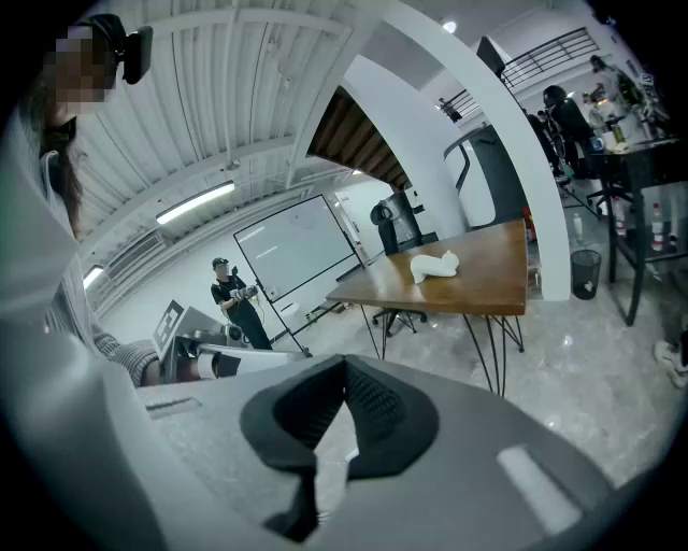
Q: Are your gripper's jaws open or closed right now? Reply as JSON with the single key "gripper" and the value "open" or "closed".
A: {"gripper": "open"}
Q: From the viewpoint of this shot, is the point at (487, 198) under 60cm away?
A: No
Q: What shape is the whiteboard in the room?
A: Rectangular
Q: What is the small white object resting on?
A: The small white object is on the brown wooden table.
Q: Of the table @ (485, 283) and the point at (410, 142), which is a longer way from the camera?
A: The point at (410, 142)
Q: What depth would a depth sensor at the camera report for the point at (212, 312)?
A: Approx. 267.1cm
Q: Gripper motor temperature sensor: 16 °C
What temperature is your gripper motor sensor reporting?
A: 16 °C
